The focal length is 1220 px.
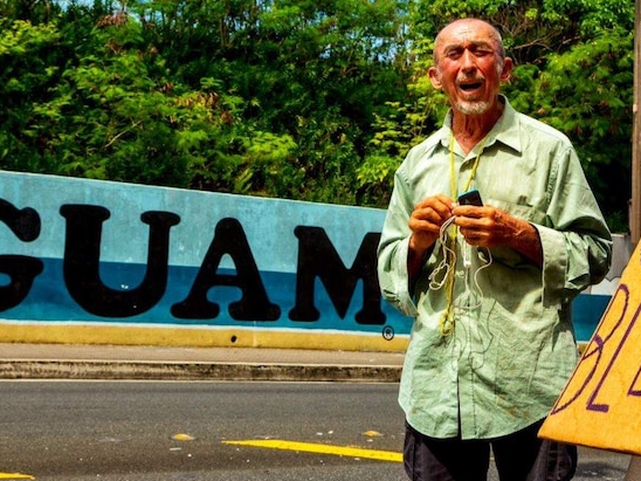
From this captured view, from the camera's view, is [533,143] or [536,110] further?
[536,110]

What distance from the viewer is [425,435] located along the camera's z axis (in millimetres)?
3239

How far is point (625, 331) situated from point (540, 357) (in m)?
0.26

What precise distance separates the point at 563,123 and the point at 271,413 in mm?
17785

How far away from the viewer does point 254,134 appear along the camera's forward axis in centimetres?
2336

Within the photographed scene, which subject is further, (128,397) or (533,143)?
(128,397)

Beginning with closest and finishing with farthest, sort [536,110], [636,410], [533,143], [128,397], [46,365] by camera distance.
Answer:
[636,410]
[533,143]
[128,397]
[46,365]
[536,110]

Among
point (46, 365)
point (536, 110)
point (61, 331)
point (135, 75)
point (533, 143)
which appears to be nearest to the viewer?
point (533, 143)

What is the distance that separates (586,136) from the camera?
27.7m

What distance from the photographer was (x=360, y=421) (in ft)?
32.1

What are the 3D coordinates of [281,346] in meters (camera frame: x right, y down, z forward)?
(-0.59, 1.61, 18.52)

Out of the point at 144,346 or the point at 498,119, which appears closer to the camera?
the point at 498,119

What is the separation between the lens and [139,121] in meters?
20.7

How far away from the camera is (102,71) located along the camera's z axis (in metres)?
20.8

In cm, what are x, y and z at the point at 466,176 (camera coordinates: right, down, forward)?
(40, -18, 331)

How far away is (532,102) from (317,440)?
19434mm

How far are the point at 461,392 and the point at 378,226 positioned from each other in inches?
652

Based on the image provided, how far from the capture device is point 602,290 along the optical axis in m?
22.7

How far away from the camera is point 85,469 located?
280 inches

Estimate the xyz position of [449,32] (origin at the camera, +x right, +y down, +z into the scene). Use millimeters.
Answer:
(352, -568, 3311)

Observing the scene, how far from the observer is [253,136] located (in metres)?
23.3

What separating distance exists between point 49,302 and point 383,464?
9.99 meters

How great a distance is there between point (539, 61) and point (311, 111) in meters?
6.01
